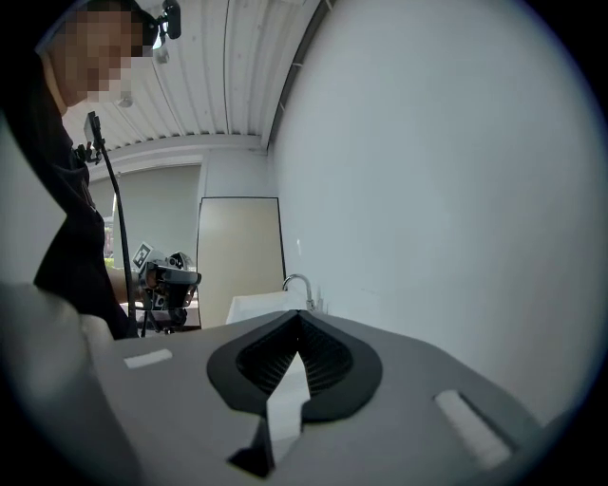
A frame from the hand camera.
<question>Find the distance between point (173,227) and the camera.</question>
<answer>169 cm</answer>
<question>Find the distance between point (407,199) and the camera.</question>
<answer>29 cm</answer>
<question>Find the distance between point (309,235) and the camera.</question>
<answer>85 cm</answer>
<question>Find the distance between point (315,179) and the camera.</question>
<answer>73 cm</answer>
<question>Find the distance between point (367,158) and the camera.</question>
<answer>39 cm</answer>
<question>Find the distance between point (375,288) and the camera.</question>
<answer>39 cm</answer>
